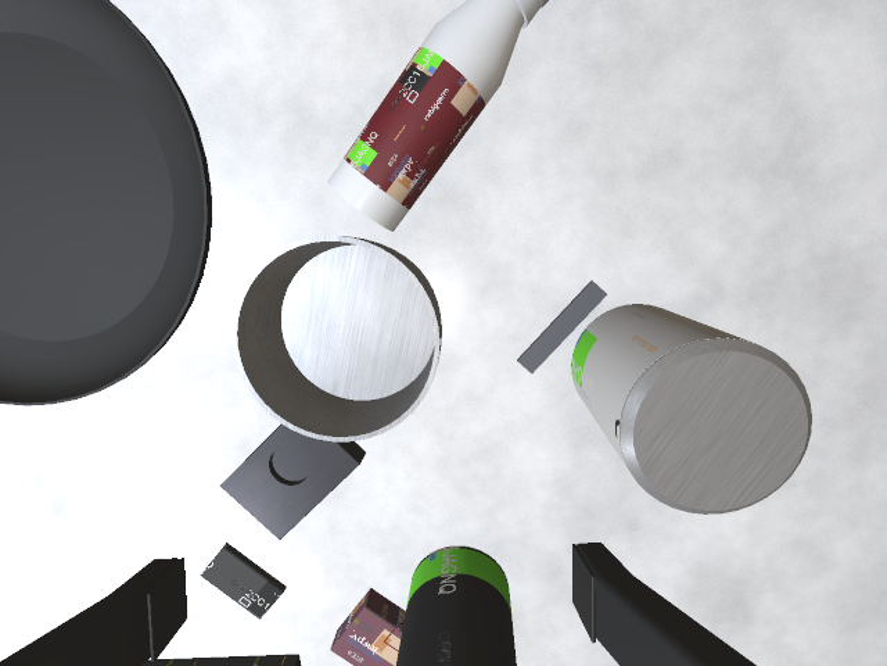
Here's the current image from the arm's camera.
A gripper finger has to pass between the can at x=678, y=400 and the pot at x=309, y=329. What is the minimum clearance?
about 8 centimetres
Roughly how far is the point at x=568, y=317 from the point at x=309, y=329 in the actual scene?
about 16 centimetres
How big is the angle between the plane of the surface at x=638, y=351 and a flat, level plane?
about 90 degrees
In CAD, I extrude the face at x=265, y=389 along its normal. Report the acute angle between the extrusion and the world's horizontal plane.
about 1 degree
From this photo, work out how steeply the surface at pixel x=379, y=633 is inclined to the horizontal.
about 0 degrees
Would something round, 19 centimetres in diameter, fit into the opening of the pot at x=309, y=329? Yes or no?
no
